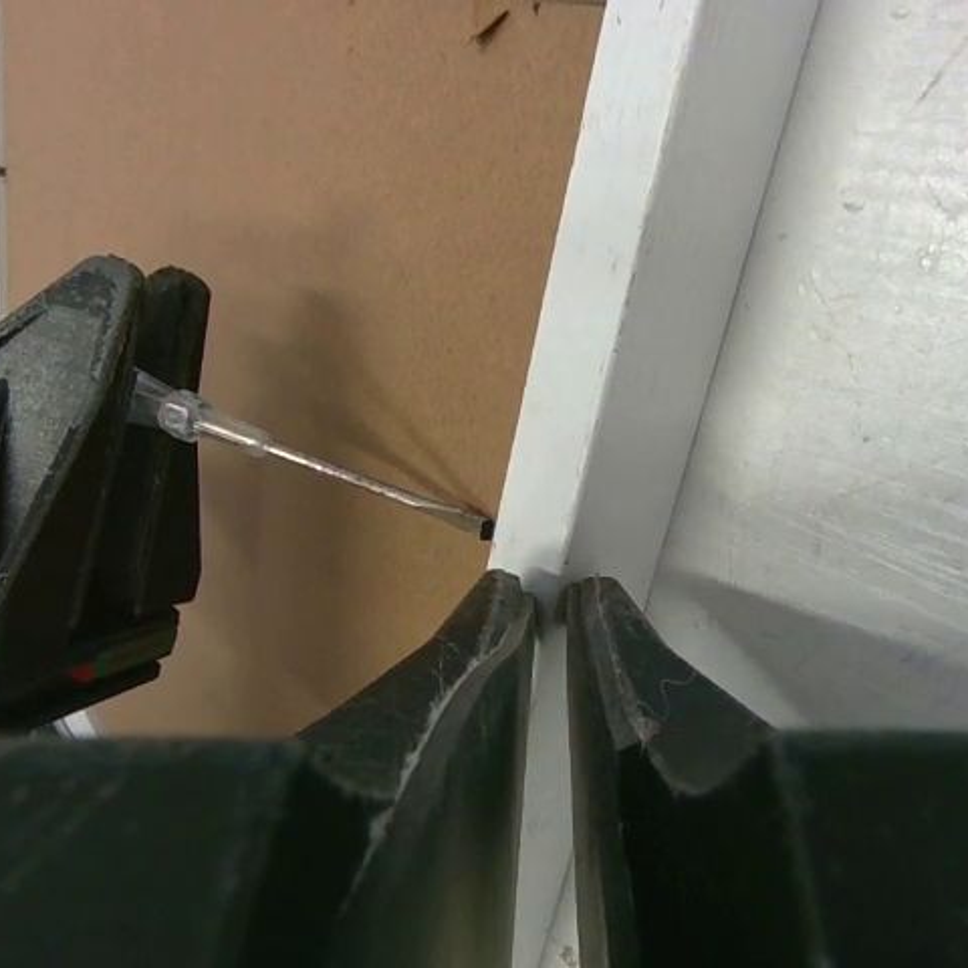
Prompt: Say how far the tool tip is from the screwdriver at <301, 454>.
Response: 9.6cm

